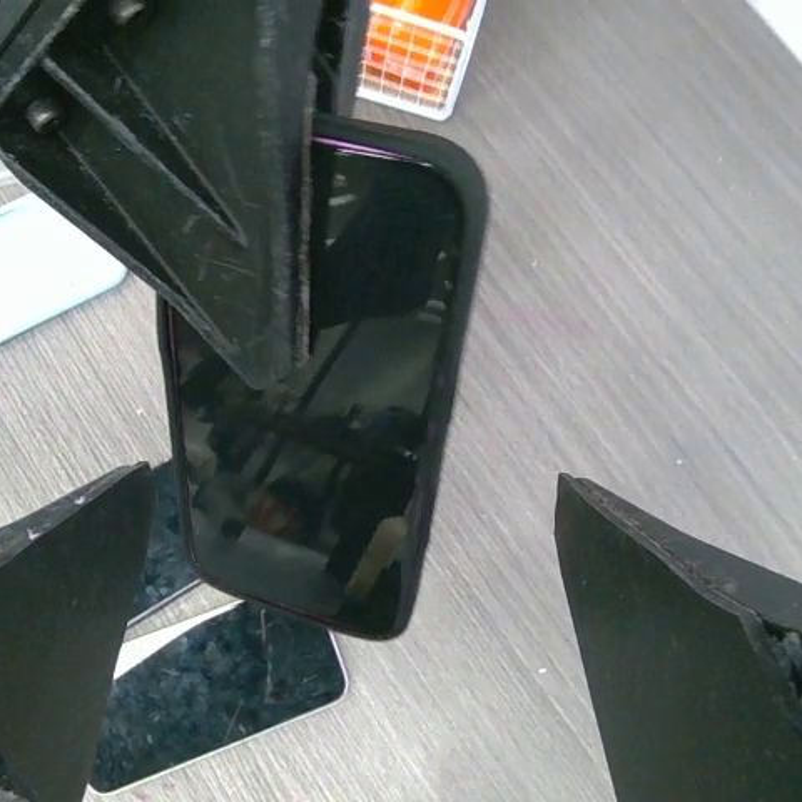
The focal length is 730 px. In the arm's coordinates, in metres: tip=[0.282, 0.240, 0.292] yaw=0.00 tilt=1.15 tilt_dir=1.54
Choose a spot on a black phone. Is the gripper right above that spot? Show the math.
Black phone: pixel (309, 455)
Spot straight below the gripper: (342, 511)
Offset right in the image ≈ -0.009 m
Offset up in the image ≈ 0.014 m
Image right, in the arm's axes = (cos(yaw), sin(yaw)) = (cos(0.00), sin(0.00)) = (1.000, 0.000)
Image up, in the arm's axes = (-sin(yaw), cos(yaw)) = (0.000, 1.000)
Move = offset right × image right + offset up × image up = -0.009 × (1.000, 0.000) + 0.014 × (0.000, 1.000) = (-0.009, 0.014) m
New position = tip + move = (0.282, 0.240) + (-0.009, 0.014) = (0.273, 0.254) m
Length of the move = √((-0.009)² + 0.014²) = 0.017 m
Lined up (within 0.02 m)? 0.017 < 0.02, so yes
